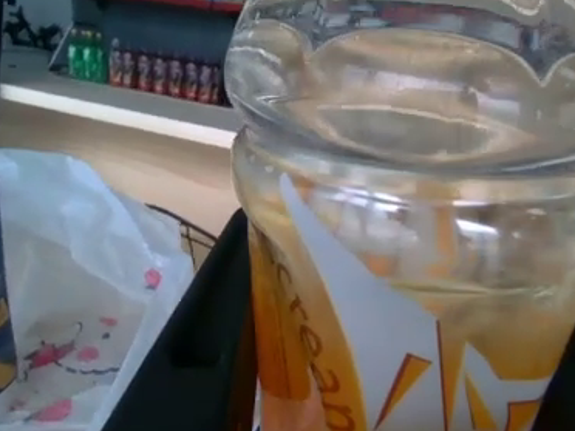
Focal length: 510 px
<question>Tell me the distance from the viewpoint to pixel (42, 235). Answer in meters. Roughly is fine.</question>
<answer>That's 0.43 meters.</answer>
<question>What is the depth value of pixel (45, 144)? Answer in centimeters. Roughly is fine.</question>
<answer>Looks like 75 centimeters.</answer>
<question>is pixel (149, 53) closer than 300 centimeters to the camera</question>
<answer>Yes.</answer>
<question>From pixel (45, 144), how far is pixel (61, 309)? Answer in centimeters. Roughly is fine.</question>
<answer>38 centimeters or so.</answer>
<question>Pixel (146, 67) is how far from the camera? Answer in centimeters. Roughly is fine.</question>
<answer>Maybe 203 centimeters.</answer>
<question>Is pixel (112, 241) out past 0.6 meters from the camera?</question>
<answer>No.</answer>
